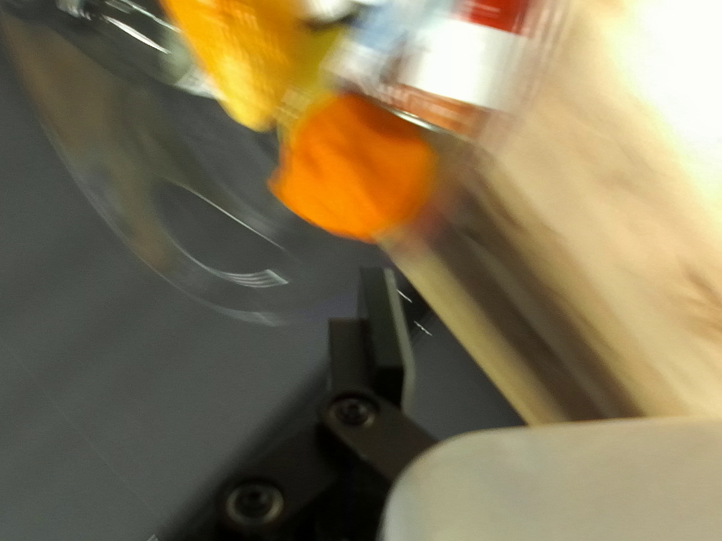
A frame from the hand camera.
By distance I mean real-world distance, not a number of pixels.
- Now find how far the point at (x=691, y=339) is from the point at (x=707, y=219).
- about 103 millimetres
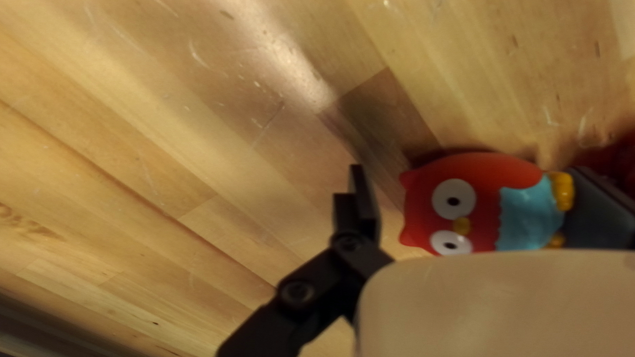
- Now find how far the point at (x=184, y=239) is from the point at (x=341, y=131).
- about 120 millimetres
